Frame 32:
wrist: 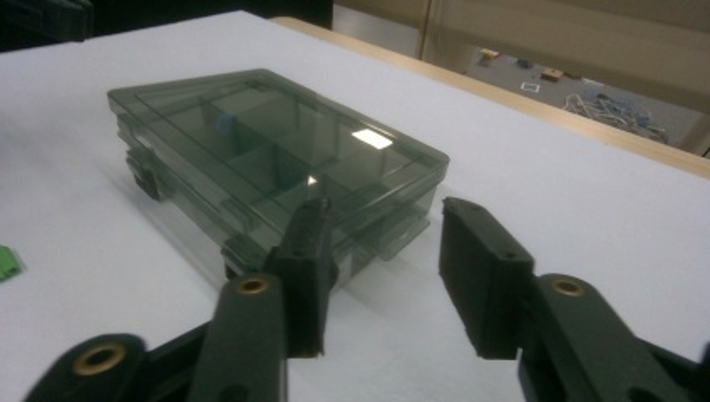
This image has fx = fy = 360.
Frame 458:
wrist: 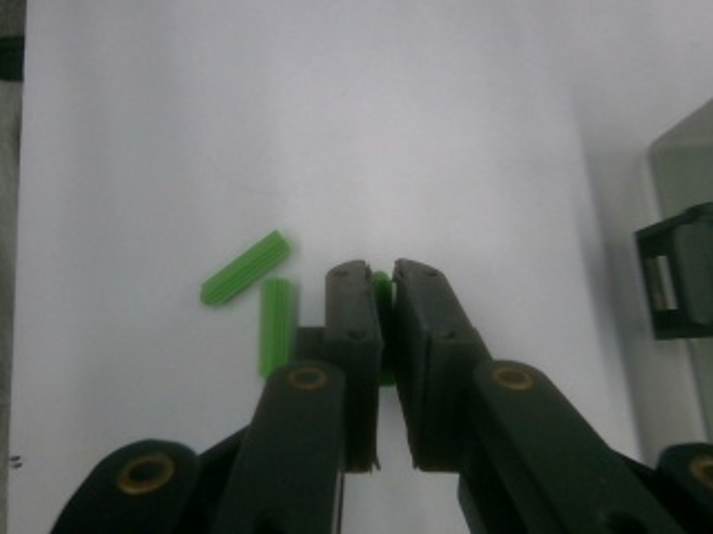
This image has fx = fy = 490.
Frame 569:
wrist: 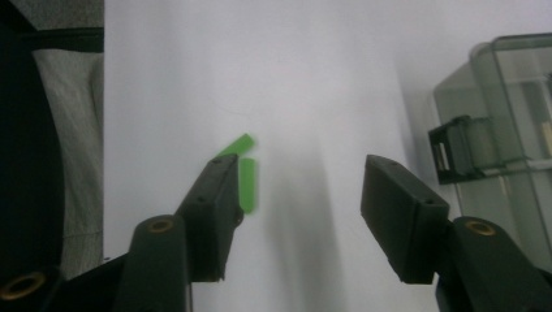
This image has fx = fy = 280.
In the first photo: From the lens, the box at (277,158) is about 25 centimeters away.
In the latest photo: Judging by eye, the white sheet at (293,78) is 14 centimeters from the camera.
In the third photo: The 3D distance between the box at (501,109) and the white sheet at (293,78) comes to 9 centimeters.
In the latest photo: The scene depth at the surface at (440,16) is 15 centimeters.
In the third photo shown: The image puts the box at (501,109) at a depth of 10 centimeters.
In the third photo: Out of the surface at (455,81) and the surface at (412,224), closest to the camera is the surface at (412,224).
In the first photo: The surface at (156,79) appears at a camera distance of 40 centimeters.
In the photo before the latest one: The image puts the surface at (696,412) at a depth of 12 centimeters.
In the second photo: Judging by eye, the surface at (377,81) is 13 centimeters from the camera.
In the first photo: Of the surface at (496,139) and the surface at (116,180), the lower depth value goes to the surface at (116,180).
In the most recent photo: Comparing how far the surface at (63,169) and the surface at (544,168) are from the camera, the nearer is the surface at (544,168).
